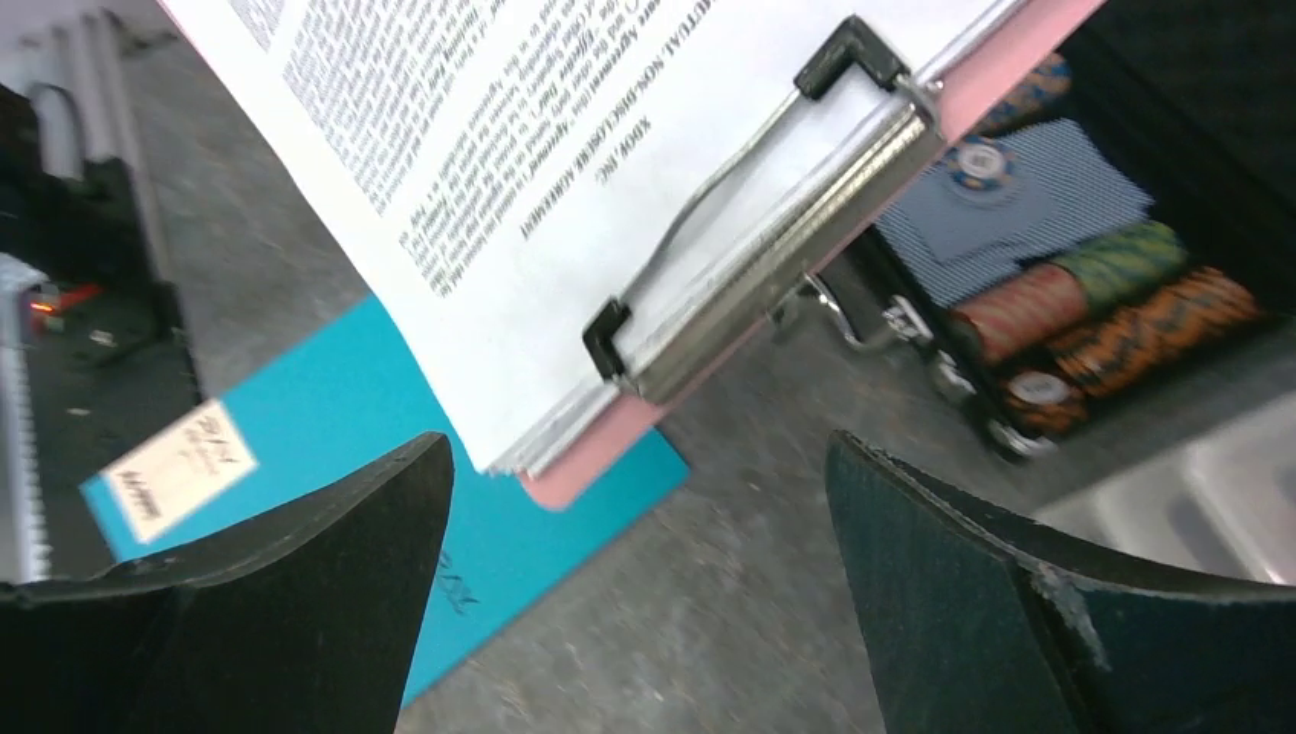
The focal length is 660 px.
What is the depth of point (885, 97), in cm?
12.3
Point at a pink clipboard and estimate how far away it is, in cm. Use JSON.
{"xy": [1001, 64], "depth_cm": 11.8}
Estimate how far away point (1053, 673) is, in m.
0.067
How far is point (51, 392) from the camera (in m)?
0.472
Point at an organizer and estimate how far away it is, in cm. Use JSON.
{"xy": [1140, 167], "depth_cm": 42.7}
